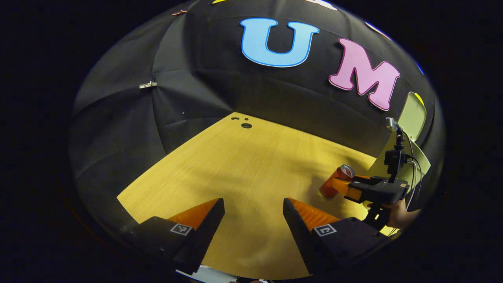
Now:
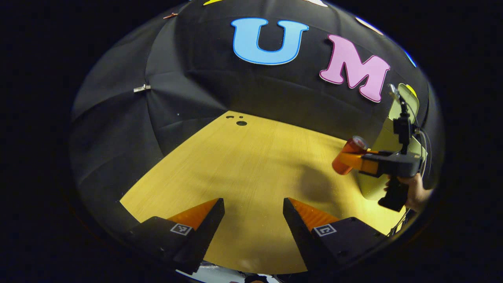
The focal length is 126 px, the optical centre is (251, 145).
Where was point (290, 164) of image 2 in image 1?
[294, 169]
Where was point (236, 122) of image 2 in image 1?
[241, 124]
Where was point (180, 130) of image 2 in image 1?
[185, 129]
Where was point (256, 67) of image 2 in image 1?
[264, 69]
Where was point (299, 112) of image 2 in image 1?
[306, 117]
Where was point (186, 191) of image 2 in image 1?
[184, 192]
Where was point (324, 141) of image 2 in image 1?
[329, 148]
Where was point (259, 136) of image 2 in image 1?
[263, 140]
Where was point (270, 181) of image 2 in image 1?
[271, 187]
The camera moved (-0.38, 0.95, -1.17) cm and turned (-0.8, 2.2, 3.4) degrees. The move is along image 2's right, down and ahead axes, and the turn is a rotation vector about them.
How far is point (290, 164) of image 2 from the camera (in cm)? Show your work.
In image 1: (294, 169)
Lens distortion: small
Corrected for the turn = (294, 169) rotated by (0.8, -2.2, -3.4) degrees = (290, 164)
Parallax in x = 290 - 290 = 0 px, too small to triangulate
Estimated depth: about 41.7 cm
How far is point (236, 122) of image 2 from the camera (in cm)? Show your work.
In image 1: (241, 124)
Lens distortion: small
Corrected for the turn = (241, 124) rotated by (0.8, -2.2, -3.4) degrees = (235, 123)
Parallax in x = 235 - 236 = -1 px, too small to triangulate
Estimated depth: about 64.6 cm
